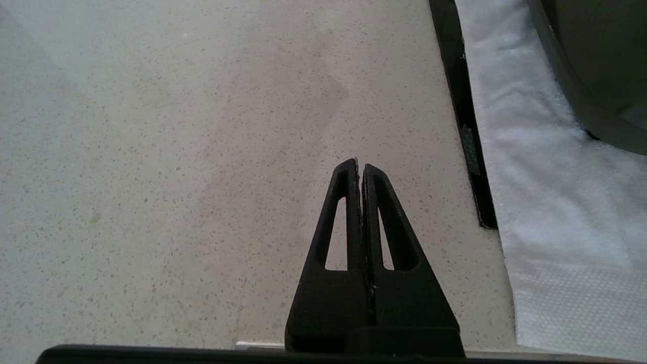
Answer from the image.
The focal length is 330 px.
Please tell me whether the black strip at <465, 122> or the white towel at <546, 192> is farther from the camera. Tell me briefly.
the black strip
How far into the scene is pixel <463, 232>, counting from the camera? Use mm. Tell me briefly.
Close to 312 mm.
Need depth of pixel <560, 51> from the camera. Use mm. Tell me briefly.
About 356 mm.
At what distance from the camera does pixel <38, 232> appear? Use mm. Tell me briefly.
Approximately 331 mm.
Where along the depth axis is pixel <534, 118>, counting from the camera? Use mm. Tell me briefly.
It's 366 mm away.
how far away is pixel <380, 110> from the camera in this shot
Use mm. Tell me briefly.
It's roughly 398 mm from the lens.
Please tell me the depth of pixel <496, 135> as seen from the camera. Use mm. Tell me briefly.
It's about 362 mm away.
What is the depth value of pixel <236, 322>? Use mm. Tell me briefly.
That's 279 mm.
